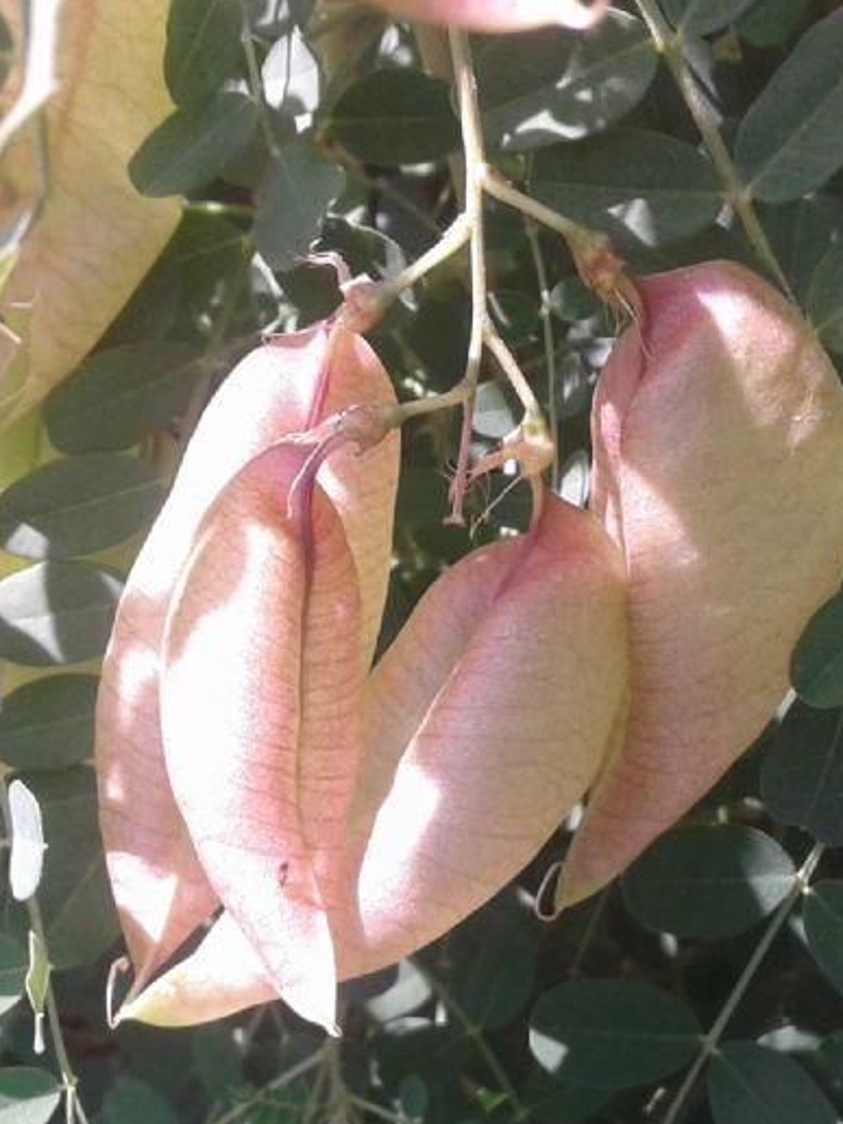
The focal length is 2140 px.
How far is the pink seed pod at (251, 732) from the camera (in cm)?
18.3
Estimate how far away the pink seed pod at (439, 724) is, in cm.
18.8
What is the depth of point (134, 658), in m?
0.197
